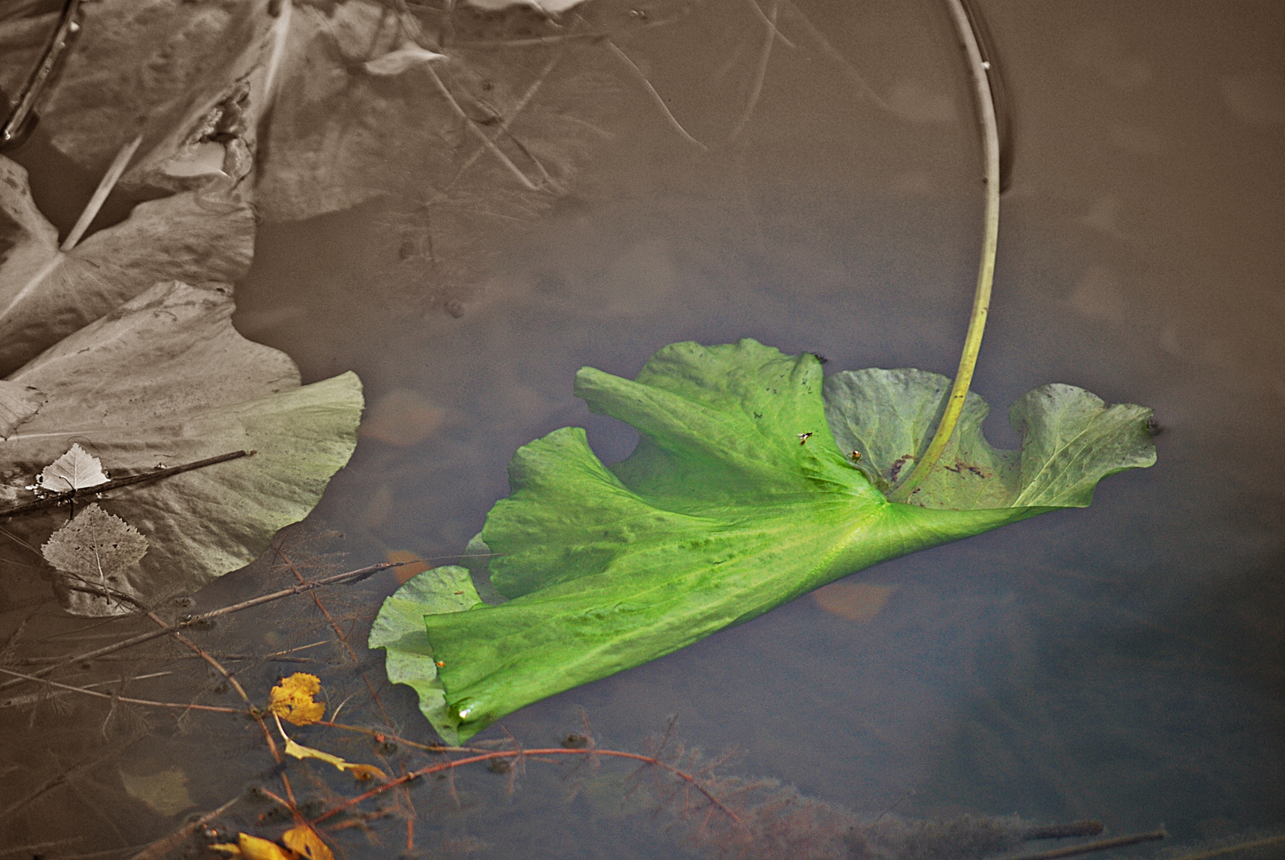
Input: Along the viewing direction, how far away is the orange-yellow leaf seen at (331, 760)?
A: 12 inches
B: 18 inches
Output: B
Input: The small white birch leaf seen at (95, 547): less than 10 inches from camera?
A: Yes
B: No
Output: B
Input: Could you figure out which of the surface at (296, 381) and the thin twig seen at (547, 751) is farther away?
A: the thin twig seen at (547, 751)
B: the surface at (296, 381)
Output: B
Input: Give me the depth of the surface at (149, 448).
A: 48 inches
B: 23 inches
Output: B
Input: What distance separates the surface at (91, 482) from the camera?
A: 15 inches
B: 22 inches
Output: B
